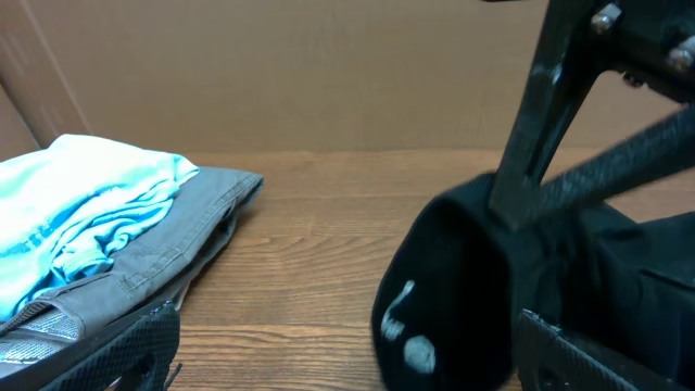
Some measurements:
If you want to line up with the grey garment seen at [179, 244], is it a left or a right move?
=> left
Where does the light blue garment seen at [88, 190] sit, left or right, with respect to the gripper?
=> left
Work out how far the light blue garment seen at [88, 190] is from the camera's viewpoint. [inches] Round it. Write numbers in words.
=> twelve inches
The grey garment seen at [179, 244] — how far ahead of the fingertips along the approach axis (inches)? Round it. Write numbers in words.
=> seven inches
